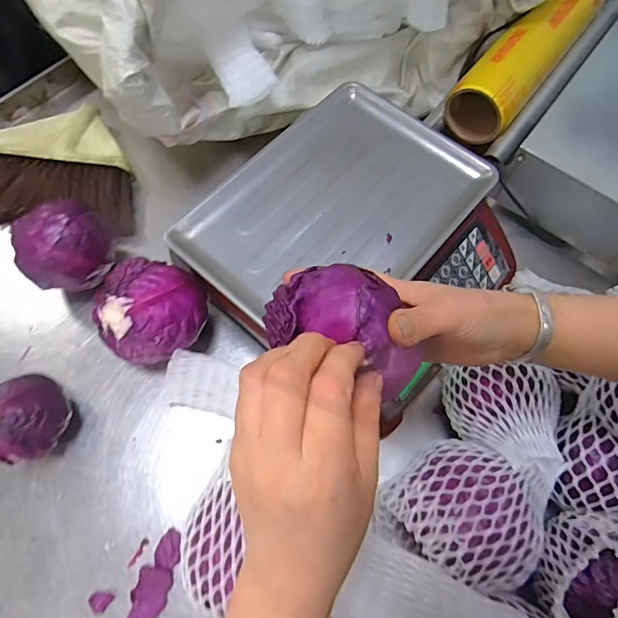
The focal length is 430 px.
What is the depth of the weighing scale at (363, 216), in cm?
52.5
